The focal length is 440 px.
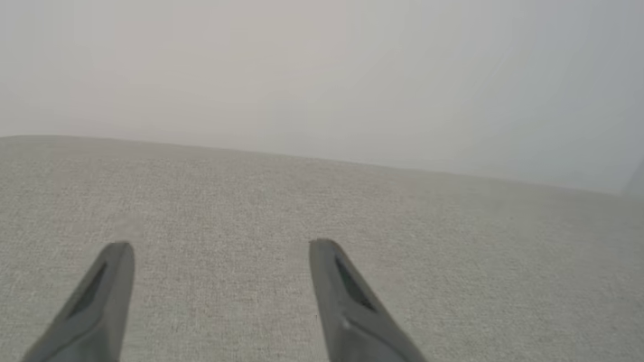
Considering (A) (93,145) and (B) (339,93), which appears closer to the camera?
(A) (93,145)

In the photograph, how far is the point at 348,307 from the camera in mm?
88

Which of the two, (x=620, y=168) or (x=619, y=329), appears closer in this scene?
(x=619, y=329)

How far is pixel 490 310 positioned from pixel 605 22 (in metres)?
0.56

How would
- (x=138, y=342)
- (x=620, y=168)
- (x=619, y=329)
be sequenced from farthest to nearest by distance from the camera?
(x=620, y=168) > (x=619, y=329) > (x=138, y=342)

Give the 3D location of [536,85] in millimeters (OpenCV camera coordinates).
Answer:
(310, -142, 728)

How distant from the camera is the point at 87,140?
44.6 centimetres

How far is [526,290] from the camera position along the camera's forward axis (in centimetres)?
35.7

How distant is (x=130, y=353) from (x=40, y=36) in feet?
1.61

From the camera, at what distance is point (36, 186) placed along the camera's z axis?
1.149 ft

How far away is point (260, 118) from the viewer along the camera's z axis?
65.3cm

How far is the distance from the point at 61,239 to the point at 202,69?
0.36 m

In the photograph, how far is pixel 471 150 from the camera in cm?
76.0

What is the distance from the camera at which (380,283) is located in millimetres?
328

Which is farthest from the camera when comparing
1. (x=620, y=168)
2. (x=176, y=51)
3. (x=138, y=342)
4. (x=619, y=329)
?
(x=620, y=168)

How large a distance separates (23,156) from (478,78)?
613 mm

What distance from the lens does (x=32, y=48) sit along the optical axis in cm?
53.2

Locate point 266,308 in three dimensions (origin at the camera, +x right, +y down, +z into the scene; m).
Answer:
(-0.035, 0.082, 0.284)

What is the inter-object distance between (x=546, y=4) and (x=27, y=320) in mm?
716

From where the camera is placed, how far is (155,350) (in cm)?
24.0

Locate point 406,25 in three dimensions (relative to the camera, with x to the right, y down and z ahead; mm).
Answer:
(110, -210, 634)

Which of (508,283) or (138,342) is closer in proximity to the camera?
(138,342)

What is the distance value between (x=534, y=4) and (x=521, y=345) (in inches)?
20.32
